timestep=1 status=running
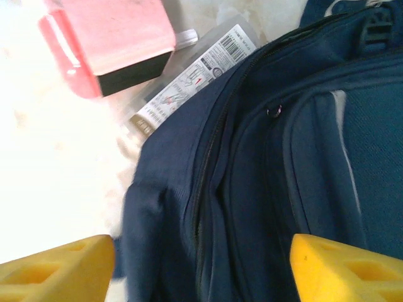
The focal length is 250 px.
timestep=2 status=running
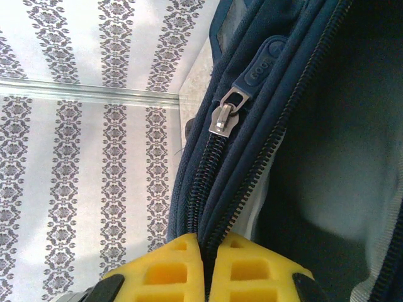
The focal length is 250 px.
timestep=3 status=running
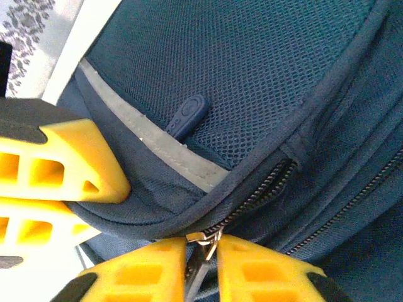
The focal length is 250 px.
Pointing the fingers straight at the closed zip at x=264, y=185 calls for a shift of 1.9cm to the right and 3.0cm up.
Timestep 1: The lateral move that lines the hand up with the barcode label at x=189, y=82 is 0.9cm to the left.
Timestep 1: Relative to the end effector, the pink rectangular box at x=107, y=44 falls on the left.
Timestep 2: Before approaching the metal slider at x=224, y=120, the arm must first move 0.7cm to the right and 4.4cm up.
